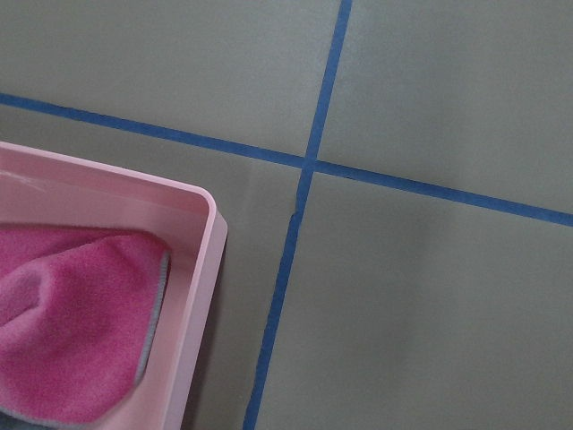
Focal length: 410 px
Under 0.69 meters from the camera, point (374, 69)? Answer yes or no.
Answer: Yes
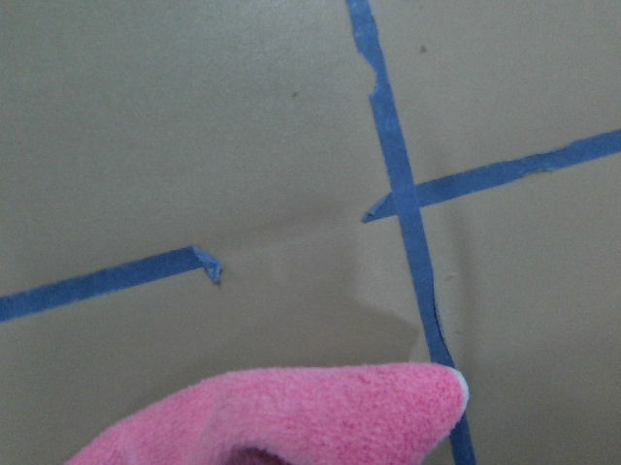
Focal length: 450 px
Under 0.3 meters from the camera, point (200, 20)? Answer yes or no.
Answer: Yes
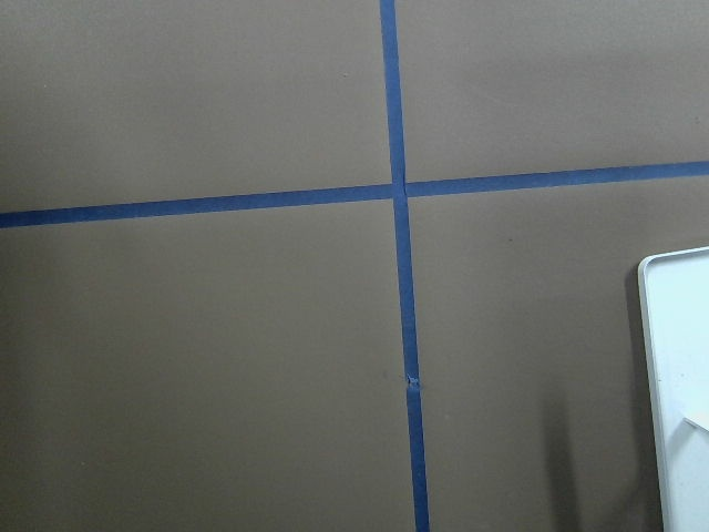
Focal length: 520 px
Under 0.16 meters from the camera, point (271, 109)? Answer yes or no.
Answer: No
